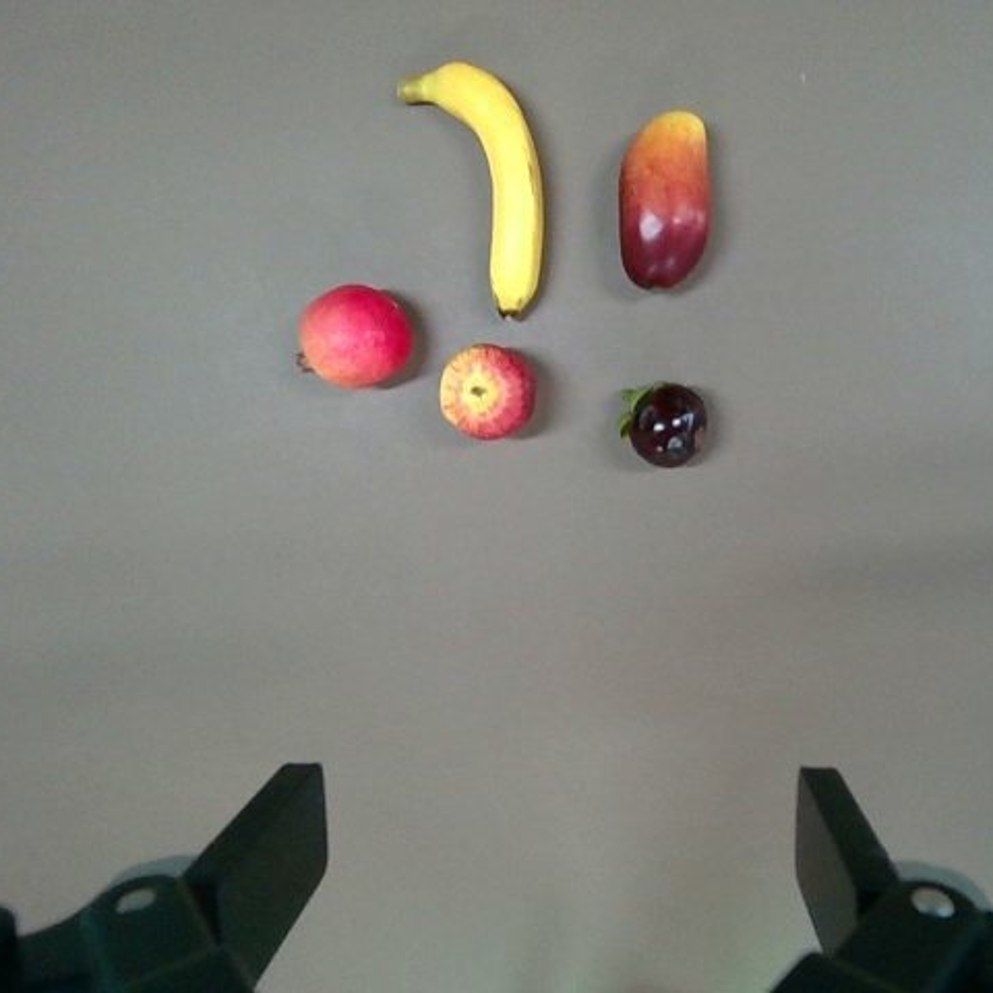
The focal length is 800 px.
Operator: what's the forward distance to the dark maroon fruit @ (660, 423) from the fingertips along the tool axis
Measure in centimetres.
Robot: 41.7 cm.
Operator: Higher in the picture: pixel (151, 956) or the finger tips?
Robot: The finger tips.
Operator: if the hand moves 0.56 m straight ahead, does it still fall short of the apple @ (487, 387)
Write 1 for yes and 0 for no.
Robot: 0
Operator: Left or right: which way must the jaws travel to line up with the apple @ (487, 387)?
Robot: Left.
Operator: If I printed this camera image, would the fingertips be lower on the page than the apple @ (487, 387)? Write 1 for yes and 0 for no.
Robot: 1.
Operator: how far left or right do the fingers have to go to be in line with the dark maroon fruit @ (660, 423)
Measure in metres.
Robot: Right 0.045 m.
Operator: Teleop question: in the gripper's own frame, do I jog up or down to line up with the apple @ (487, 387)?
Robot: Up.
